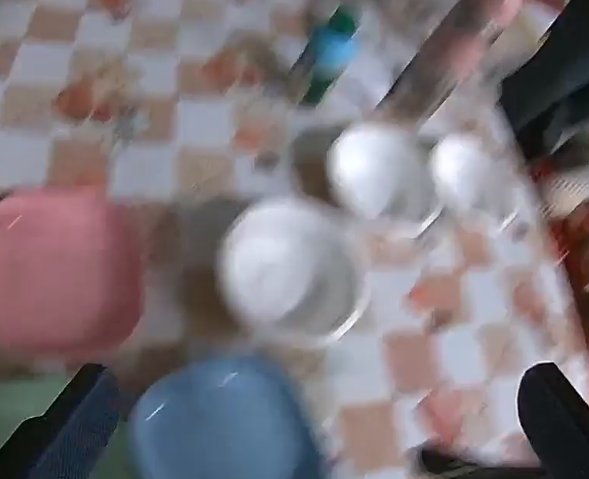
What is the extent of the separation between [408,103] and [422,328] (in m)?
0.31

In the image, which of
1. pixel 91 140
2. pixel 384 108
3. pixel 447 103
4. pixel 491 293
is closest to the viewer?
pixel 91 140

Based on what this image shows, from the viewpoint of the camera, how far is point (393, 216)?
53.6 cm

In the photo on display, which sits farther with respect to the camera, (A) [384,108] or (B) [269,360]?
(A) [384,108]

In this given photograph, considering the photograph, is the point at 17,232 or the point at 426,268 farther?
the point at 426,268

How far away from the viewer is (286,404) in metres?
0.36

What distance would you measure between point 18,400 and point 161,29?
1.577ft

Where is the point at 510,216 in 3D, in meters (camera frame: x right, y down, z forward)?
(0.315, -0.034, 0.642)

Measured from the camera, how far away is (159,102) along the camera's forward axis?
1.616ft

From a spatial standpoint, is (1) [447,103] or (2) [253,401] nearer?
(2) [253,401]

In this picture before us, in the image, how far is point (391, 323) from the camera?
0.45 m

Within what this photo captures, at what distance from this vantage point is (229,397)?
13.64 inches

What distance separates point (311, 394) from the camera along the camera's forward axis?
0.38 metres

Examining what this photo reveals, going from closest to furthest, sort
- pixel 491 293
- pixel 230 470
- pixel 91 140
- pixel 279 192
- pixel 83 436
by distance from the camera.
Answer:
1. pixel 83 436
2. pixel 230 470
3. pixel 91 140
4. pixel 279 192
5. pixel 491 293

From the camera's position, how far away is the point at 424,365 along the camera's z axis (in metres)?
0.44

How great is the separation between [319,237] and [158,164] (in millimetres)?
174

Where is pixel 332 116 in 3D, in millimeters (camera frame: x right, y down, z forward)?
(48, -159, 599)

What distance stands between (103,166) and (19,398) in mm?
228

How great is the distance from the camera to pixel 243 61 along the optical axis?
1.940 feet

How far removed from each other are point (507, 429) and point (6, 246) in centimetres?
50.1

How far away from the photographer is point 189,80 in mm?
532

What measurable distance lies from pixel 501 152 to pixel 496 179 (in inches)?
3.97

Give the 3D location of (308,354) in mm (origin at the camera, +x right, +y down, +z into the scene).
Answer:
(11, 98, 396)
